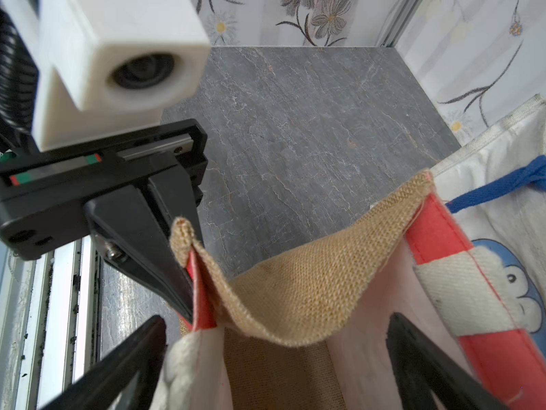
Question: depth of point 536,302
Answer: 17.4 cm

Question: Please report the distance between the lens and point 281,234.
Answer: 36.4 cm

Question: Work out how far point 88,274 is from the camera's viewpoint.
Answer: 29.7 cm

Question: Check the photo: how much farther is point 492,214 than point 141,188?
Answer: 9.1 cm

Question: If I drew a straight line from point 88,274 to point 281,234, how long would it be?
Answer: 26.2 cm

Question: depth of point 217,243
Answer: 34.1 cm

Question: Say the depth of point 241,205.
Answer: 37.3 cm

